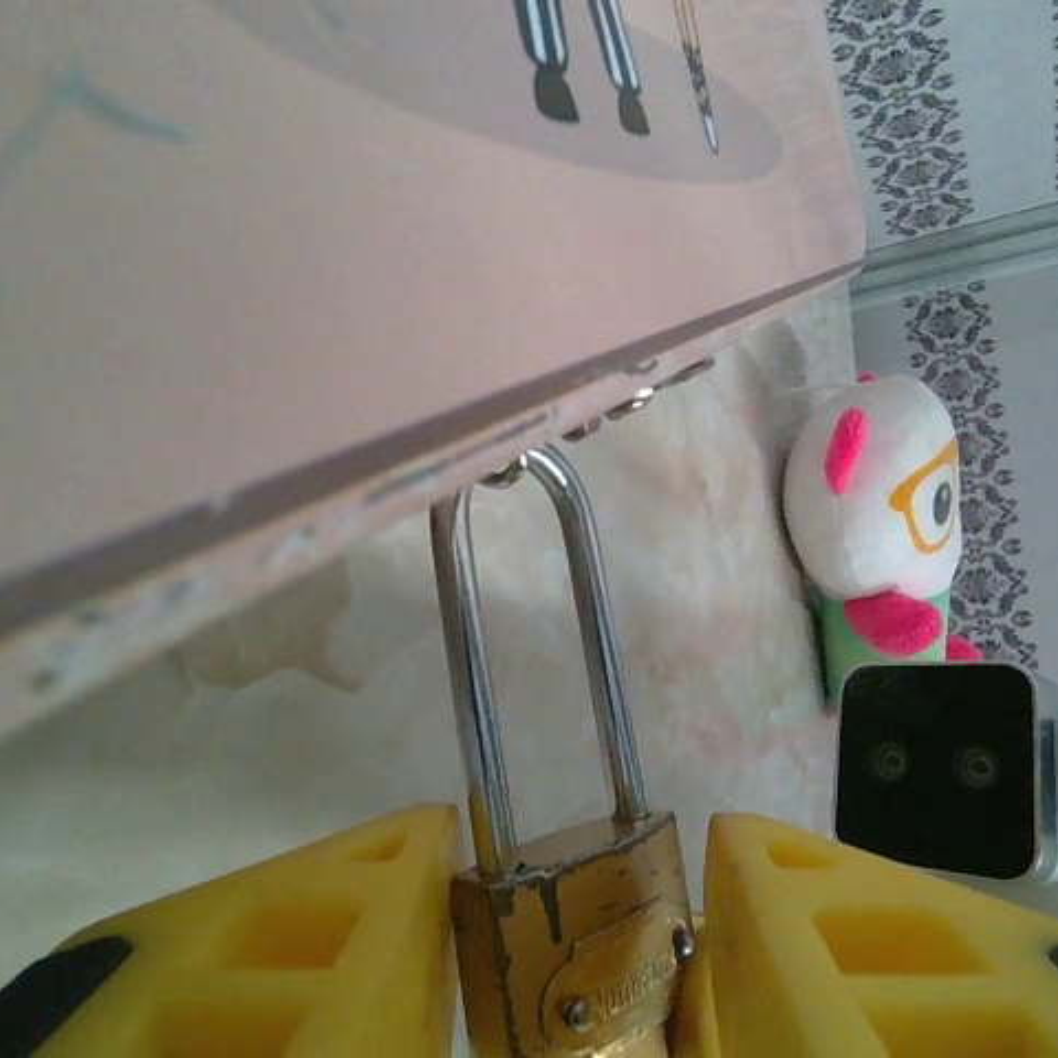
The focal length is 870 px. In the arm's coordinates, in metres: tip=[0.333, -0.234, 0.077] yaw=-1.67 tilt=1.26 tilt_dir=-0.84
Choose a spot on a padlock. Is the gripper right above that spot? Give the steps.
Padlock: at (576, 935)
Where the gripper would land: (590, 852)
Gap right in the picture ≈ -0.006 m
Gap up in the picture ≈ -0.007 m
Picture right, in the arm's axes = (cos(yaw), sin(yaw)) = (cos(-1.67), sin(-1.67)) = (-0.099, -0.995)
Picture up, in the arm's axes = (-sin(yaw), cos(yaw)) = (0.995, -0.099)
Move = gap right × picture right + gap up × picture up = -0.006 × (-0.099, -0.995) + (-0.007) × (0.995, -0.099) = (-0.006, 0.007) m
Target = tip + move = (0.333, -0.234) + (-0.006, 0.007) = (0.327, -0.227) m
Length of the move = √((-0.006)² + 0.007²) = 0.009 m
Lined up (within 0.02 m)? 0.009 < 0.02, so yes
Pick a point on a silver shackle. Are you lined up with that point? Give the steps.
Silver shackle: at (452, 549)
Where the gripper would land: (590, 852)
Gap right in the picture ≈ -0.018 m
Gap up in the picture ≈ 0.030 m
Picture right, in the arm's axes = (cos(yaw), sin(yaw)) = (cos(-1.67), sin(-1.67)) = (-0.099, -0.995)
Picture up, in the arm's axes = (-sin(yaw), cos(yaw)) = (0.995, -0.099)
Move = gap right × picture right + gap up × picture up = -0.018 × (-0.099, -0.995) + 0.030 × (0.995, -0.099) = (0.032, 0.015) m
Target = tip + move = (0.333, -0.234) + (0.032, 0.015) = (0.365, -0.219) m
Length of the move = √(0.032² + 0.015²) = 0.035 m
Lined up (within 0.02 m)? 0.035 ≥ 0.02, so no
